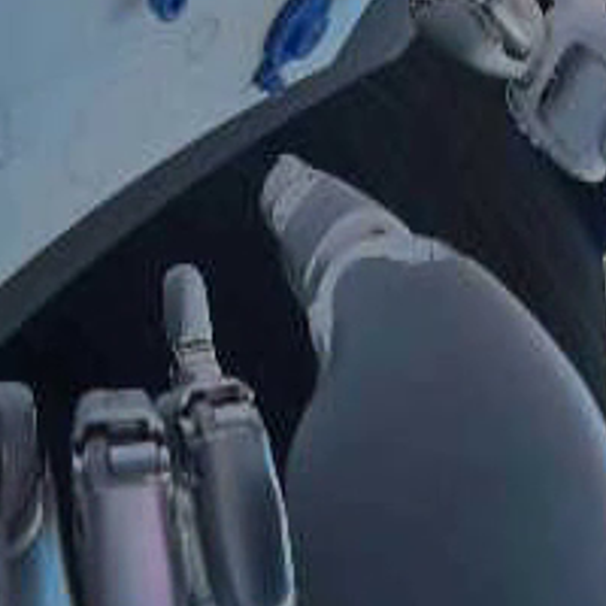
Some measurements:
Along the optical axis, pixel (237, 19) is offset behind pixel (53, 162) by 5.3 cm.
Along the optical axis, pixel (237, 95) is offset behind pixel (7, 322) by 7.1 cm.
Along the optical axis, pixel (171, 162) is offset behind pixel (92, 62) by 15.4 cm.
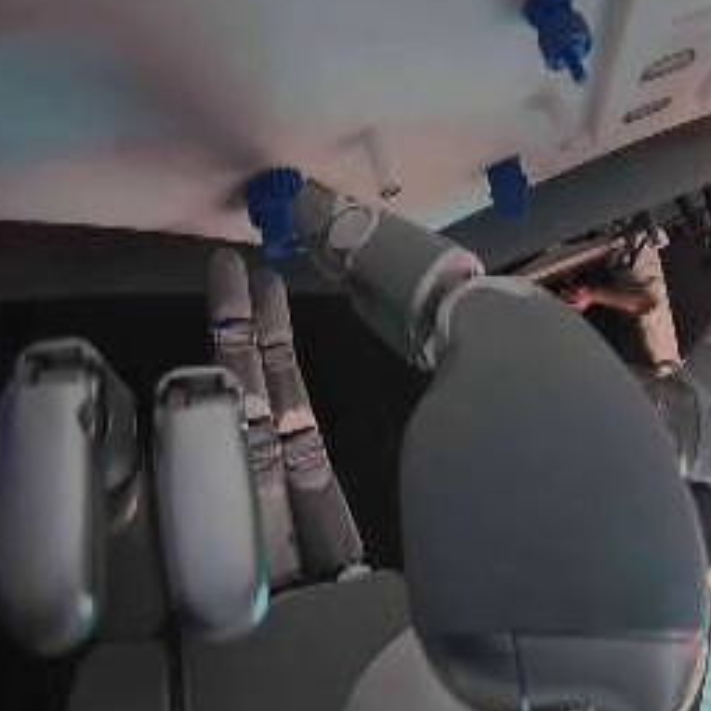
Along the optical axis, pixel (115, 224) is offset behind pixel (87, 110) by 4.5 cm.
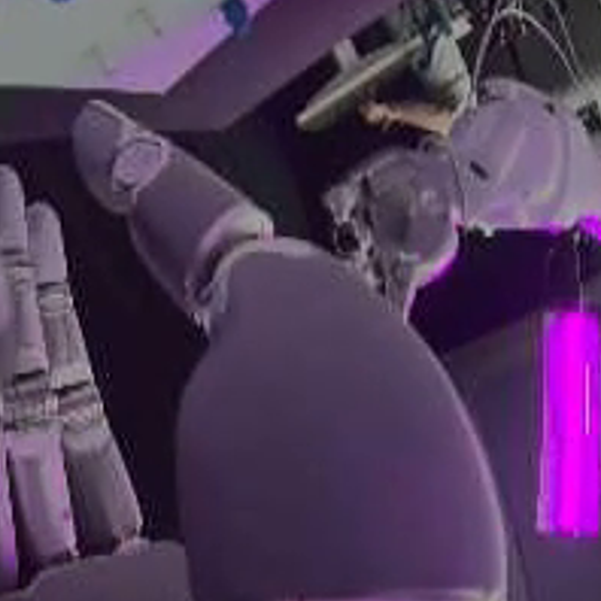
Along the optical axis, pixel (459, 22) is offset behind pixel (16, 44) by 117.8 cm.
